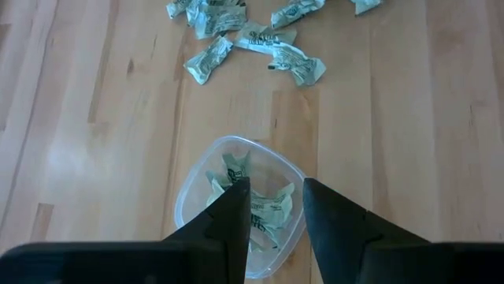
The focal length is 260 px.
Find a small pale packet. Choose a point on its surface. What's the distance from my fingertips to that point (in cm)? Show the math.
Where the fingertips would meet: at (277, 188), depth ≈ 11.0 cm
Small pale packet: at (257, 38), depth ≈ 25.2 cm
Forward = object depth − fingertip depth = 25.2 − 11.0 = 14.2 cm
Right of the fingertips ≈ -0.7 cm
Down from the fingertips ≈ -12.4 cm
Straight-line distance = √(forward² + right² + down²) = √(14.2² + (-0.7)² + (-12.4)²) = 18.9 cm
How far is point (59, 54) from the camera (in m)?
0.330
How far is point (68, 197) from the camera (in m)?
0.278
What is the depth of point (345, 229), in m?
0.067
